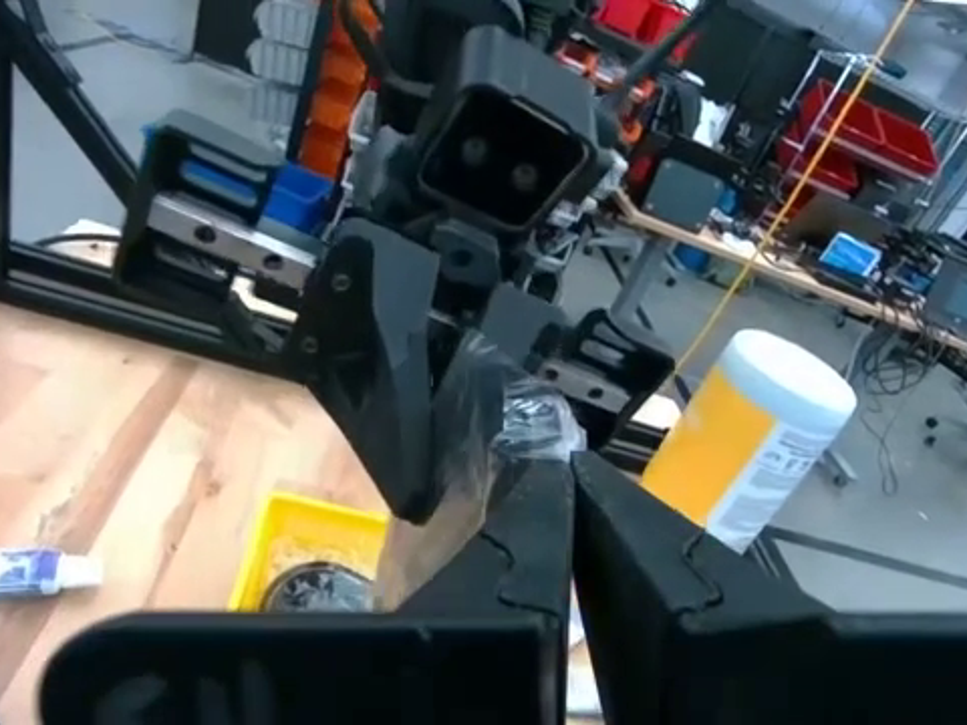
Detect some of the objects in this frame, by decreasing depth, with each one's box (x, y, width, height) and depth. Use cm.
- red plastic bin: [776, 125, 84, 68], 475.0 cm
- red plastic bin: [802, 79, 84, 74], 459.8 cm
- red plastic bin: [878, 109, 61, 68], 459.6 cm
- computer monitor: [780, 193, 114, 57], 272.8 cm
- computer monitor: [820, 232, 62, 46], 257.4 cm
- yellow bottle with white lid: [643, 330, 215, 222], 48.6 cm
- yellow plastic container: [230, 493, 159, 119], 41.7 cm

